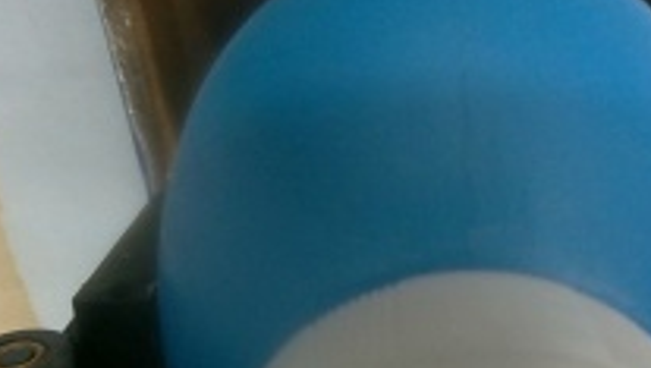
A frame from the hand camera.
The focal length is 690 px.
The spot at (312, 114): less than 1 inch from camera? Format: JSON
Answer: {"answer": false}
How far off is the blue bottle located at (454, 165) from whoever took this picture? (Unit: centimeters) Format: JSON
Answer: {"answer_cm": 7.3}
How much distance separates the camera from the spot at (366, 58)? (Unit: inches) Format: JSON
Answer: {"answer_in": 3.1}
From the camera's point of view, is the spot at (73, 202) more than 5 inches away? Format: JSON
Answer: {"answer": true}
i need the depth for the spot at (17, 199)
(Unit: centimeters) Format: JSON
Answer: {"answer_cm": 31.0}
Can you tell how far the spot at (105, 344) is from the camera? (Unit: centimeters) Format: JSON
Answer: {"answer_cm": 9.0}
